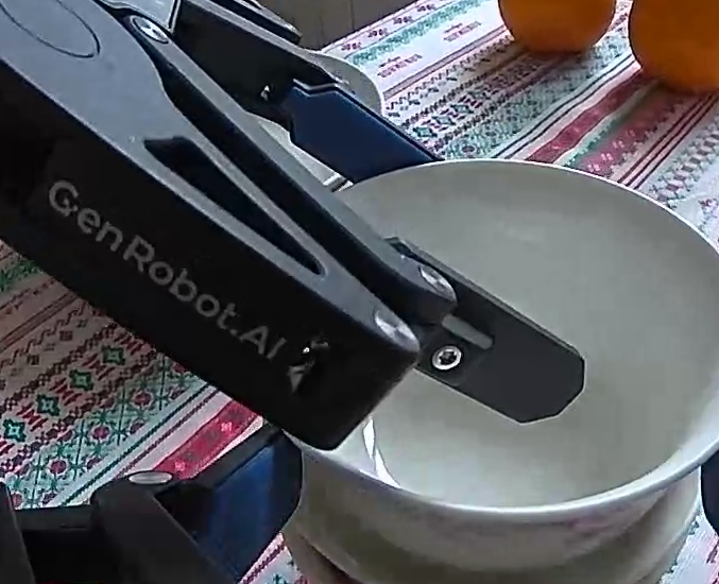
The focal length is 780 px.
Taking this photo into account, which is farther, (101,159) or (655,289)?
(655,289)

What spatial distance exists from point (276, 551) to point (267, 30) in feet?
0.52

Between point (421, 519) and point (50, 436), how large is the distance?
0.22m

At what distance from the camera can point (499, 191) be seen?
0.626 feet

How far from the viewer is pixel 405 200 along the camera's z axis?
0.19 m

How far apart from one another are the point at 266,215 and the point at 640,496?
0.07m

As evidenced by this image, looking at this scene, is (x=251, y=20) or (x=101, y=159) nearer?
(x=101, y=159)

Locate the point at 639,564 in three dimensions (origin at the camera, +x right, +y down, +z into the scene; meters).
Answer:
(0.050, 0.051, 0.134)

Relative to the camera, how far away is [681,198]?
37.5 centimetres

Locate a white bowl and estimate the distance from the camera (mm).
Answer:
(646, 335), 173 mm

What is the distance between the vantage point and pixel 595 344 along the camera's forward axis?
182 millimetres

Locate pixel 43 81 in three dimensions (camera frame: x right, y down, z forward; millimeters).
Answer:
(-36, -22, 80)

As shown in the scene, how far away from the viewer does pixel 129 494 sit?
0.326ft

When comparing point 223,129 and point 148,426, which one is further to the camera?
point 148,426

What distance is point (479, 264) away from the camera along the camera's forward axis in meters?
0.19

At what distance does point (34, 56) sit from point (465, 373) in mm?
88

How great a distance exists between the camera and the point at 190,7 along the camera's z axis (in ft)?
0.53

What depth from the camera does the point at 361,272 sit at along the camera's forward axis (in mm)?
111
